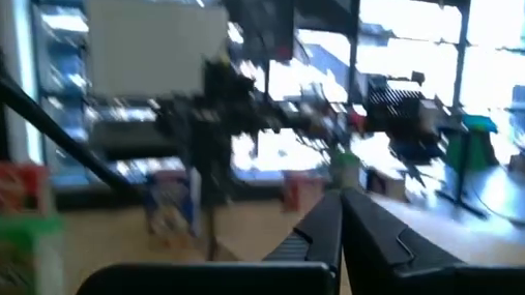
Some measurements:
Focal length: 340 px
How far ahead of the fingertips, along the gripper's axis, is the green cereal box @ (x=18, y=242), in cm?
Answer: Still 17.2 centimetres.
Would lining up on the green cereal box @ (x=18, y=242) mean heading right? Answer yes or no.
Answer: No.
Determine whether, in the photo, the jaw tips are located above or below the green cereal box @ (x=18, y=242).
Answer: In the photo, the jaw tips are above the green cereal box @ (x=18, y=242).
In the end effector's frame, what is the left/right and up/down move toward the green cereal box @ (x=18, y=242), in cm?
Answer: It's 29.5 centimetres to the left and 15.1 centimetres down in the gripper's frame.
